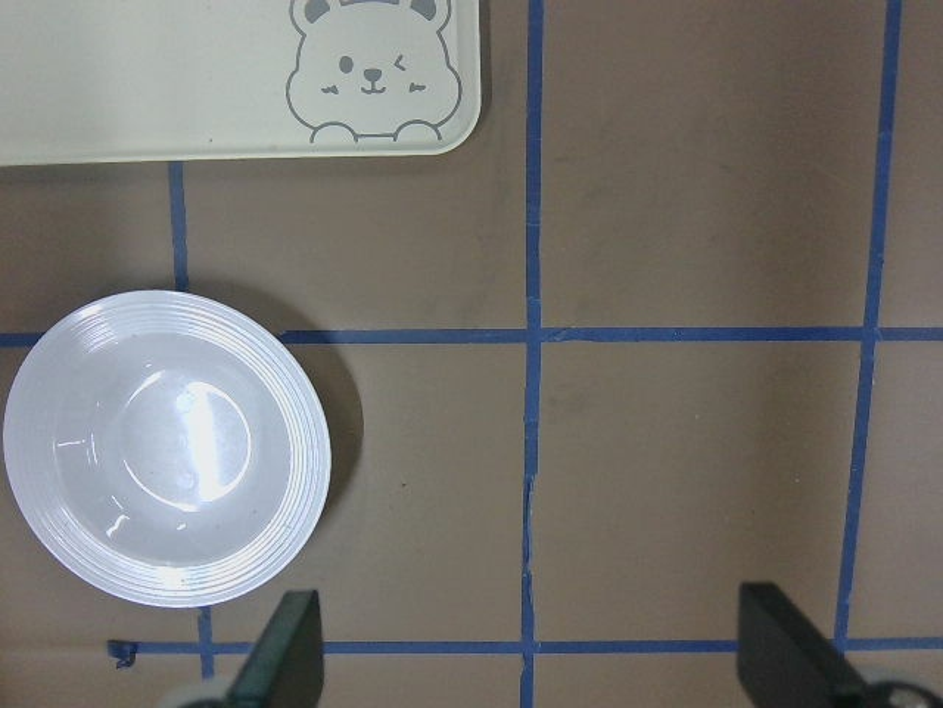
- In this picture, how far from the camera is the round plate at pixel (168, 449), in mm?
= 489
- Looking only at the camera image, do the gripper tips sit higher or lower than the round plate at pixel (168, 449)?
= lower
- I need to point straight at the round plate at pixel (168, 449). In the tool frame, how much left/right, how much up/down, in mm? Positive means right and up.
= -233, -41
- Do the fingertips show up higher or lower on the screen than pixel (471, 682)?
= higher
